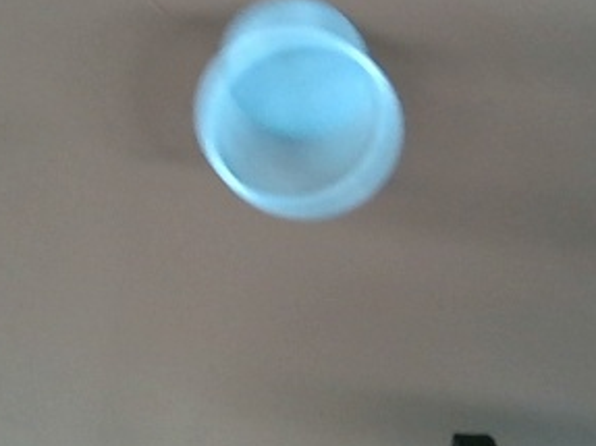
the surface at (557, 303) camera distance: 52.6 cm
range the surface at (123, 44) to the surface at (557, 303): 31.6 cm
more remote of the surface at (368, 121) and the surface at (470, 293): the surface at (470, 293)
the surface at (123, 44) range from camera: 44.0 cm
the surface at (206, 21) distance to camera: 43.5 cm
